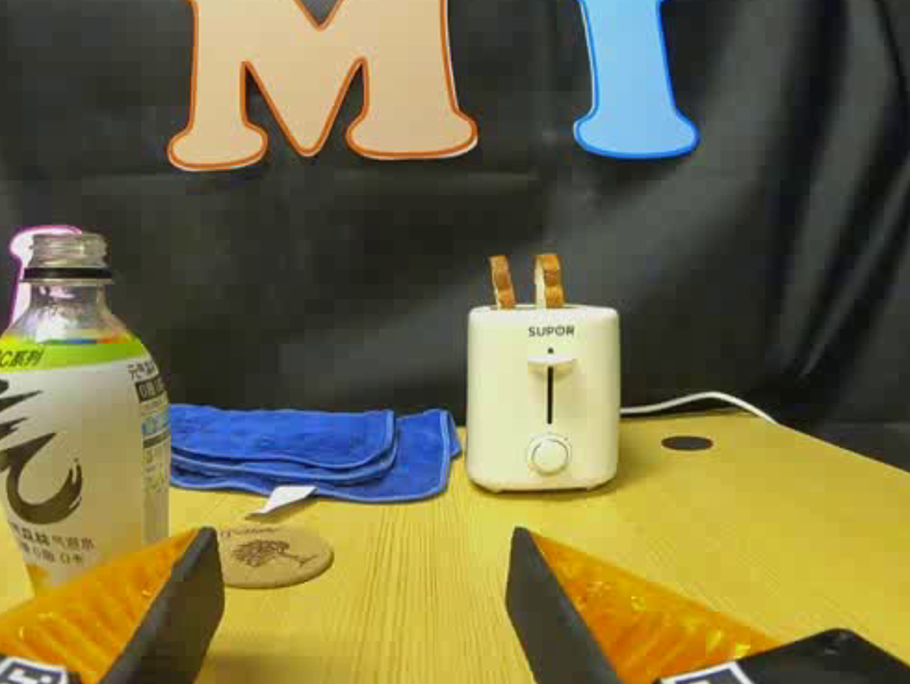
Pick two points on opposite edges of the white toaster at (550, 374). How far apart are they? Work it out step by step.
Real size ≈ 12.9 cm
Edge pixels: (467, 374), (621, 374)
Size in pixels = 621 - 467 = 154 px
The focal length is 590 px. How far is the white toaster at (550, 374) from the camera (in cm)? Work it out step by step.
Depth = focal length * real size / size in pixels = 590 * 12.9 / 154 = 49.4 cm
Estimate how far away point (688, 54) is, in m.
0.651
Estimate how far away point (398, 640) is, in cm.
26.1
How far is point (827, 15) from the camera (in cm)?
58.0
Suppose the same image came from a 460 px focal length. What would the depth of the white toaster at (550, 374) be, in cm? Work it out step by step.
Depth = focal length * real size / size in pixels = 460 * 12.9 / 154 = 38.5 cm
